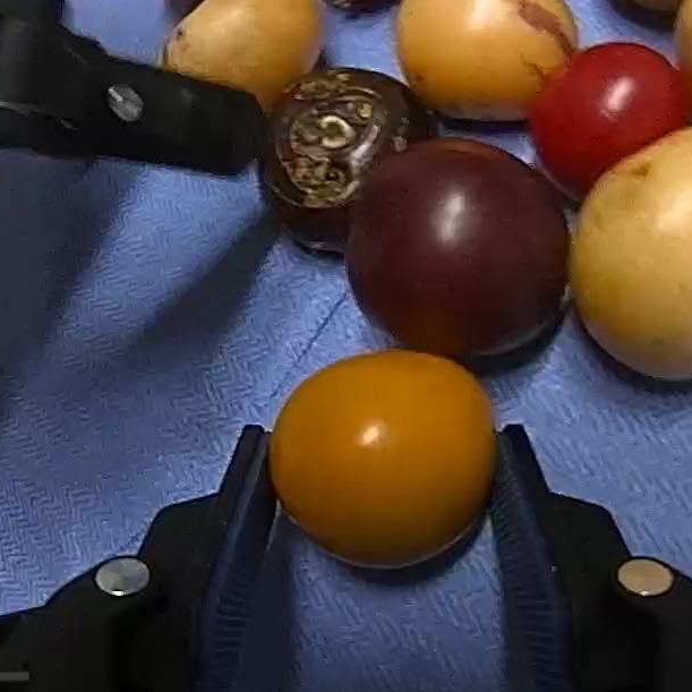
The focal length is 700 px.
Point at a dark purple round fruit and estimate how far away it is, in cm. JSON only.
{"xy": [458, 245], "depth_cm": 11.4}
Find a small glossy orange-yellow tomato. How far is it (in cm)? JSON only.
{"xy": [381, 456], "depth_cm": 10.1}
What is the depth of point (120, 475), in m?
0.15
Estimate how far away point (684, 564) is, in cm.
11.1
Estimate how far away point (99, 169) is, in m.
0.20
